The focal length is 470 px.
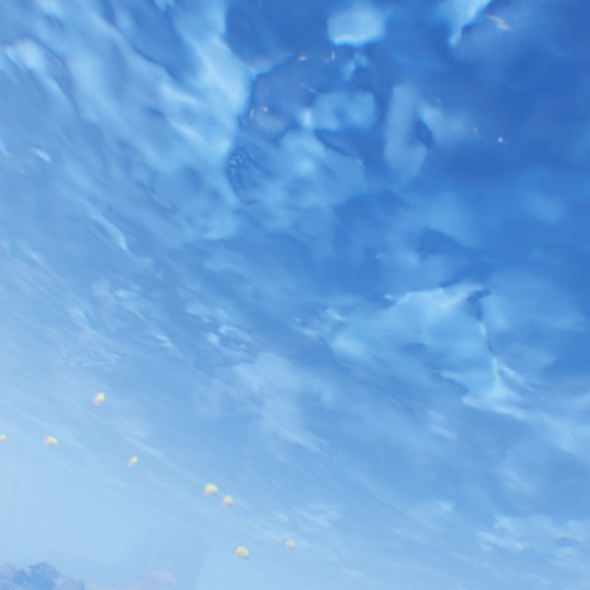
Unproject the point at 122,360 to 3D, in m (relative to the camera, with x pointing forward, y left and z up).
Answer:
(23.93, 8.81, -3.47)

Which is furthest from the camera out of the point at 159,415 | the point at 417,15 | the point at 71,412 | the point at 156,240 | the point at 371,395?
the point at 71,412

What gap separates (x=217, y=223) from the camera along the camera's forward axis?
14.4m

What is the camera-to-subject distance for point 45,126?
47.6 ft

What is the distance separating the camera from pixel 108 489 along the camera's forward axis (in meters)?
48.2

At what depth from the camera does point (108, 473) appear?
4282cm

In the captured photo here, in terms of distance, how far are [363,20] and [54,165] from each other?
10.9 metres

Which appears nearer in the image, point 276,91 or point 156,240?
point 276,91

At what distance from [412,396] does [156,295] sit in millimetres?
10370

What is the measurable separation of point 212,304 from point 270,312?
240 centimetres

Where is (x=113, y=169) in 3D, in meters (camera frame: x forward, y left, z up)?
(14.61, 5.40, 3.62)

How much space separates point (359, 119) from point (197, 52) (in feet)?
12.6

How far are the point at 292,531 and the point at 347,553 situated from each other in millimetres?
4289

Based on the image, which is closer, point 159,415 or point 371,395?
point 371,395

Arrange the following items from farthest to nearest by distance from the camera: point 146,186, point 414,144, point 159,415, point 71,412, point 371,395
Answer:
point 71,412
point 159,415
point 371,395
point 146,186
point 414,144

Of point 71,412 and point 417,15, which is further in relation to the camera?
point 71,412

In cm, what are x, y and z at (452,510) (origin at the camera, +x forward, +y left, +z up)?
(2144, -747, -1027)

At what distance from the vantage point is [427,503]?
21.9 meters

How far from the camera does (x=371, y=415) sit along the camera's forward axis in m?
18.5

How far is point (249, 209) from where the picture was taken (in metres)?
13.6

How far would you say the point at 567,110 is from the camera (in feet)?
29.4

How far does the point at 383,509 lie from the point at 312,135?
2052cm

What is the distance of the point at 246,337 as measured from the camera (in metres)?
18.0
